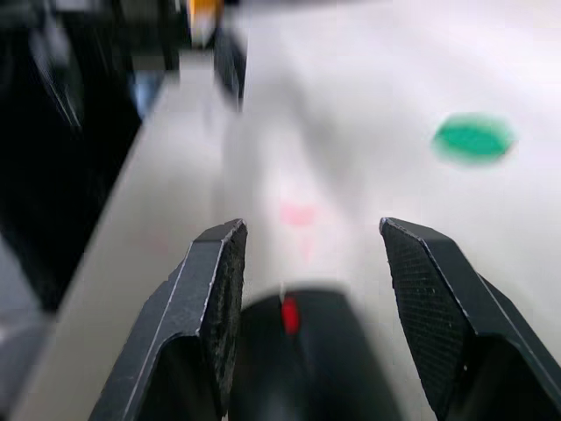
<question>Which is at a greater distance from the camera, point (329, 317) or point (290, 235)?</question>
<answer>Point (290, 235).</answer>
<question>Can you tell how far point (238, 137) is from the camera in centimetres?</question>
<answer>27.2 centimeters.</answer>
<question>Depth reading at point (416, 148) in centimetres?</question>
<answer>22.8 centimeters.</answer>
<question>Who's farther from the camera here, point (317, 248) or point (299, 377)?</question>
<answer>Point (317, 248).</answer>
